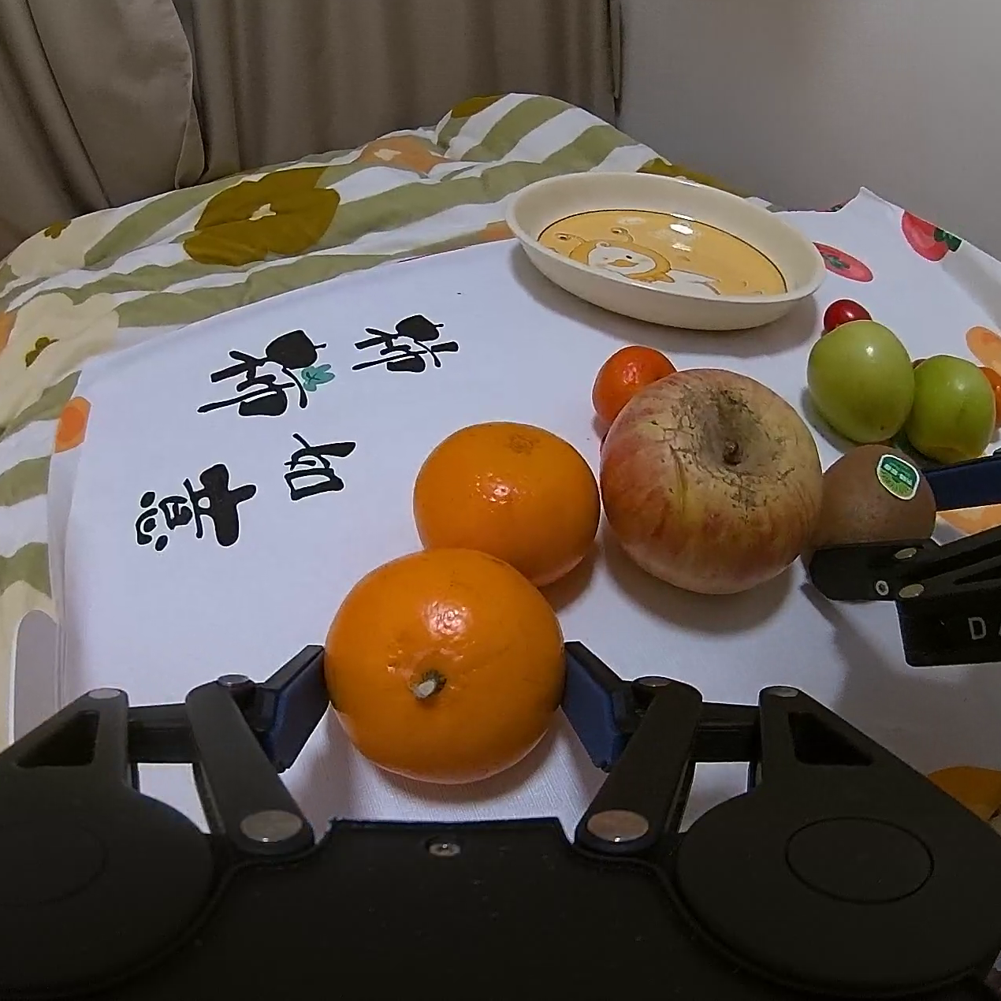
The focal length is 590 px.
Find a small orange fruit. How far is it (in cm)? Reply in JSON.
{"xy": [442, 646], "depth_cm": 12.3}
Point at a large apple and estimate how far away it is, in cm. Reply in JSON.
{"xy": [709, 462], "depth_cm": 14.8}
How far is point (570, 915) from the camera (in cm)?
4.8
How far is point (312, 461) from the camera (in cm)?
23.8
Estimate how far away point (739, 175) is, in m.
0.97
